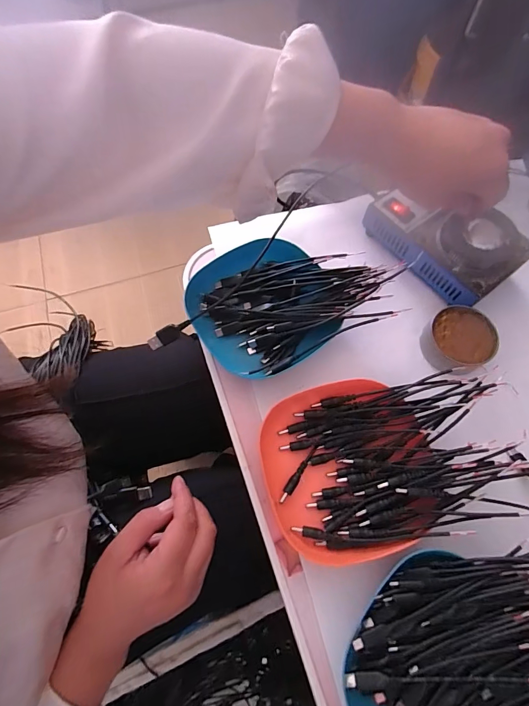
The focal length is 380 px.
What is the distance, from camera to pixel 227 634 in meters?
0.585

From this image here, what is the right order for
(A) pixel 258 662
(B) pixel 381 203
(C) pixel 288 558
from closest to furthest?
(C) pixel 288 558
(B) pixel 381 203
(A) pixel 258 662

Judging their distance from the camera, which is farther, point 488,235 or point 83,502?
point 488,235

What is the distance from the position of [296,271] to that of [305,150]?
12.5 cm

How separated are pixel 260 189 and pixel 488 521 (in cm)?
31.1

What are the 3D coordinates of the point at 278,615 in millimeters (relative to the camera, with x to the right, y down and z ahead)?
(22, 415, 609)

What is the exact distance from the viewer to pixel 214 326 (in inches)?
15.19

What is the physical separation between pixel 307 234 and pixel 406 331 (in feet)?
0.532

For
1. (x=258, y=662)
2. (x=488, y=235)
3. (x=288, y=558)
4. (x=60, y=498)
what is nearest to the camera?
(x=60, y=498)

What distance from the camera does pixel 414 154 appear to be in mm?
294

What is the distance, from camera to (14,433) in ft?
0.772

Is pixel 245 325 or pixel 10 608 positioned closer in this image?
pixel 10 608

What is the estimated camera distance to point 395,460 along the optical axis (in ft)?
1.075

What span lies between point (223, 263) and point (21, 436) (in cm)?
24.2

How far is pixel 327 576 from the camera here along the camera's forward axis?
30.9 cm

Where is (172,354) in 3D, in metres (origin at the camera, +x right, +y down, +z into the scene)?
(-0.105, 0.001, 0.435)

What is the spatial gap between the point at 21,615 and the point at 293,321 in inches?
11.87

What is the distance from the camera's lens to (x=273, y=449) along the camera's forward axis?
346mm

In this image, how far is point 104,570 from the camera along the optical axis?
0.294 m

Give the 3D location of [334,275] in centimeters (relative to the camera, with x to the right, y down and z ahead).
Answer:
(6.9, -7.6, 37.7)

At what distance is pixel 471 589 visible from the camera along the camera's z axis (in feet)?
0.937

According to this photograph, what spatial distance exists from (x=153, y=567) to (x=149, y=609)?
0.102ft

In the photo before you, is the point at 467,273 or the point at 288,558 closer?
the point at 288,558
